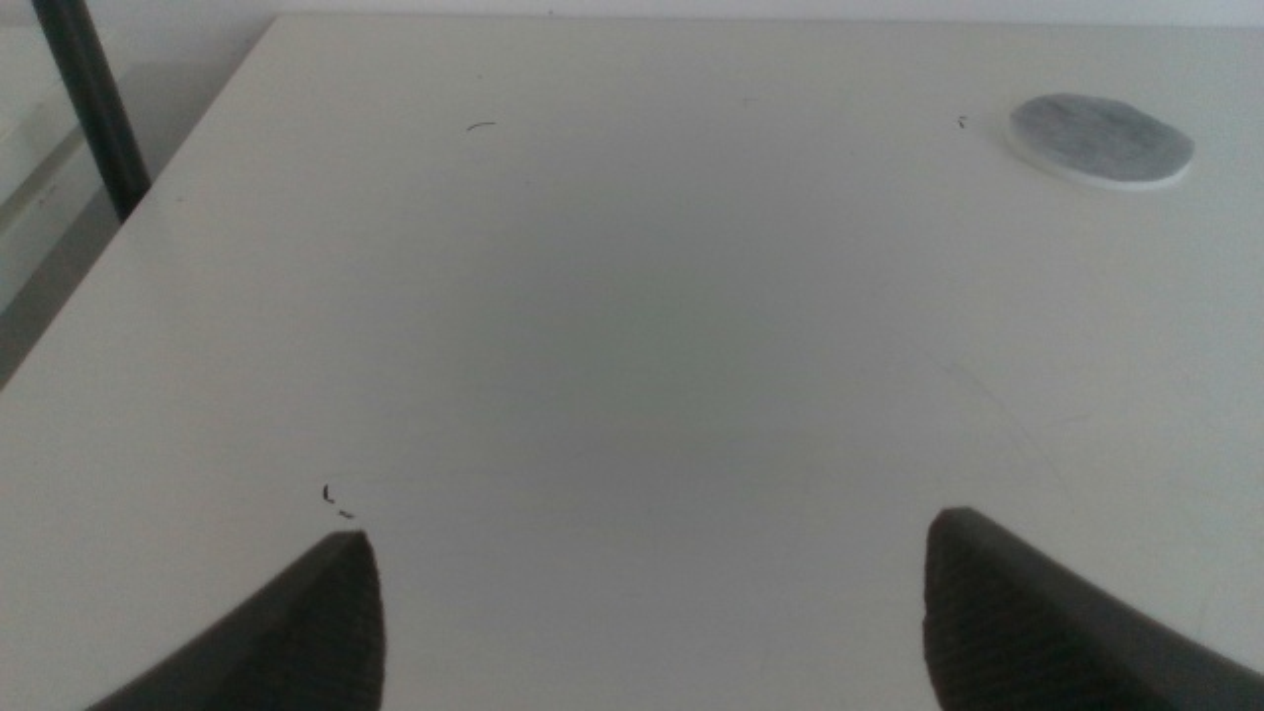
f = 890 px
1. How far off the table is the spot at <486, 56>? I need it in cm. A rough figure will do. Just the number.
0
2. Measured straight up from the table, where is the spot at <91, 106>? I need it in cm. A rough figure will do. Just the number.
5
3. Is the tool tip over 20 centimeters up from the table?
No.
